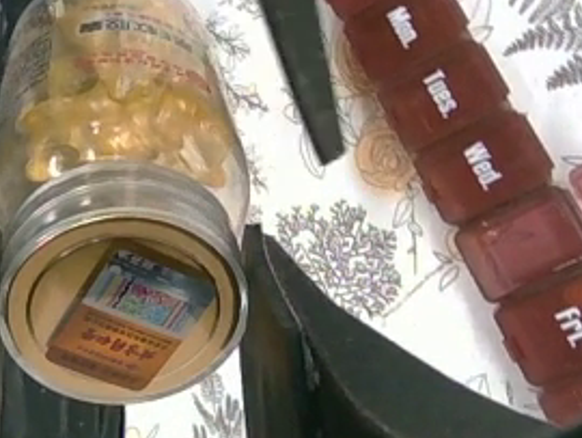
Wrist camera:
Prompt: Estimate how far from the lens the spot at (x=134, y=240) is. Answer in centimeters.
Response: 12.4cm

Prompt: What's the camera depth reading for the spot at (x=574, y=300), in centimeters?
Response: 28.6cm

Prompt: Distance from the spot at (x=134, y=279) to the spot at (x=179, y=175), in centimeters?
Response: 1.8cm

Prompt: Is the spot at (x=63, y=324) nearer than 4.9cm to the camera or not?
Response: No

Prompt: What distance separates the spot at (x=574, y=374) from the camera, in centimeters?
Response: 28.5cm

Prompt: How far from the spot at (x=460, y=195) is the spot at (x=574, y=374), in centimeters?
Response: 6.5cm

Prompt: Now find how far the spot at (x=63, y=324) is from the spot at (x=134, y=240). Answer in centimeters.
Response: 2.7cm

